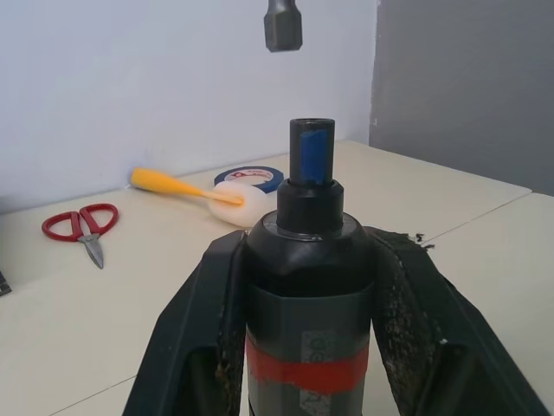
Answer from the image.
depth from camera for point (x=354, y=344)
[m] 0.084 m.
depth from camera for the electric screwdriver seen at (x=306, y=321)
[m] 0.079 m.
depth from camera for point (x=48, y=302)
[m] 0.305 m.
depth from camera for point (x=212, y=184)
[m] 0.580 m.
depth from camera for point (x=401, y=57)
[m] 0.719 m.
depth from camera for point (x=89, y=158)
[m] 0.535 m.
